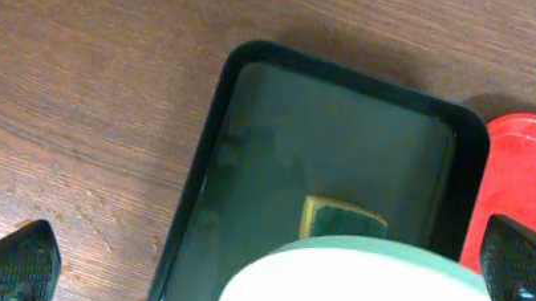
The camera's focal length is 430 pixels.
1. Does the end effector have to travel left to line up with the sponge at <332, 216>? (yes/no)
no
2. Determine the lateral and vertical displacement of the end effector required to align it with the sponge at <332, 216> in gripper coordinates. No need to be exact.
41 mm to the right, 137 mm down
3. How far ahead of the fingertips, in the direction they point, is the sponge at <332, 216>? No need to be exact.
157 mm
